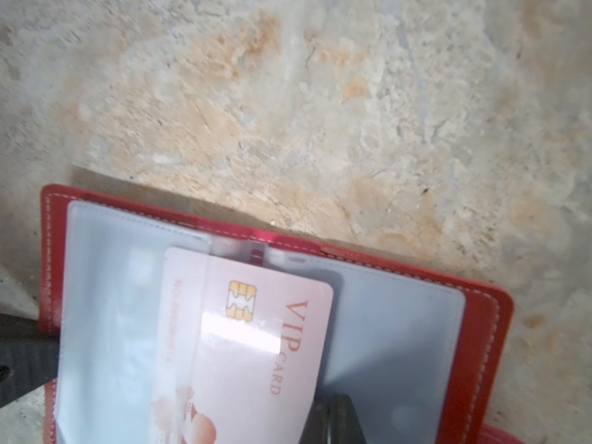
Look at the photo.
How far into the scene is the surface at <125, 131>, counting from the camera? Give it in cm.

11.9 centimetres.

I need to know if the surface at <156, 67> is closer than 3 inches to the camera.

Nope.

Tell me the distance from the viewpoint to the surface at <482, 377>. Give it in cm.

8.3 centimetres.

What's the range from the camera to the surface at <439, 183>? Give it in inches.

3.4 inches.

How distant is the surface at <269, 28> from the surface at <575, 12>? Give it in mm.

87 millimetres.

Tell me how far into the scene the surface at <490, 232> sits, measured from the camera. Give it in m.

0.083 metres.

